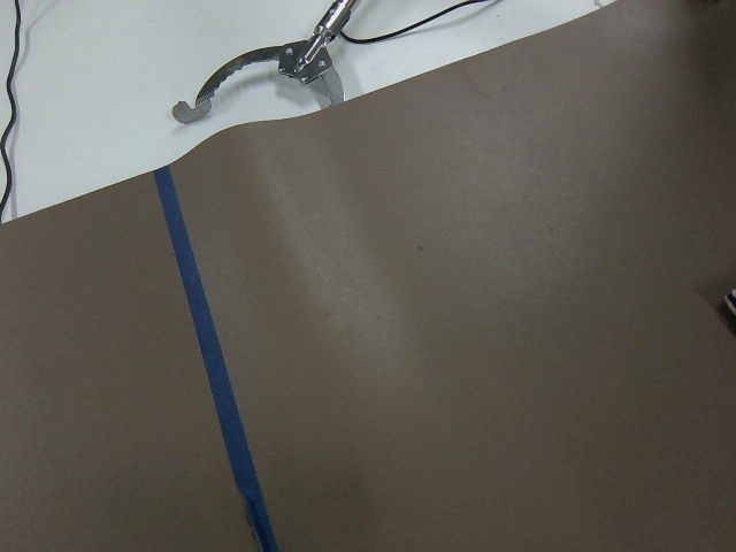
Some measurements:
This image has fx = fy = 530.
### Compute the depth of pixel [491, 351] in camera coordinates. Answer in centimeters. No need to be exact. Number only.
26

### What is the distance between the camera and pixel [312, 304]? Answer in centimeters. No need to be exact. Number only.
28

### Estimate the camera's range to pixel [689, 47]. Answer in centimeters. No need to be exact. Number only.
34

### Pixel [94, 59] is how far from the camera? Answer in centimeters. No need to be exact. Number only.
53

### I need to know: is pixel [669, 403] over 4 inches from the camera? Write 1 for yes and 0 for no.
1

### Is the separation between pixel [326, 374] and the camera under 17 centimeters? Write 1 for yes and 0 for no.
0

